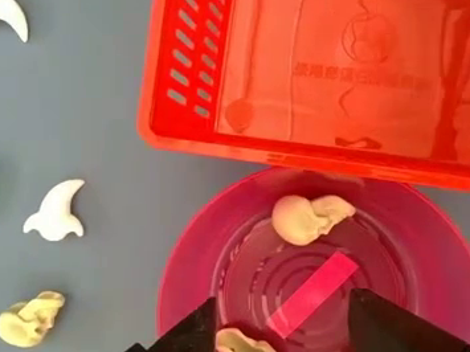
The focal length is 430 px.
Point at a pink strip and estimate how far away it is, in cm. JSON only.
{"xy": [336, 270], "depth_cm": 19.3}
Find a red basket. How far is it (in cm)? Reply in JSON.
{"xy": [457, 90], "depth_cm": 18.1}
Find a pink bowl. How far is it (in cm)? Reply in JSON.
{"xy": [233, 264], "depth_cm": 19.9}
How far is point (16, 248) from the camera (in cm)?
21.7
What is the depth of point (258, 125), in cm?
19.3
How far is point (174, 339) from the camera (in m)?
0.076
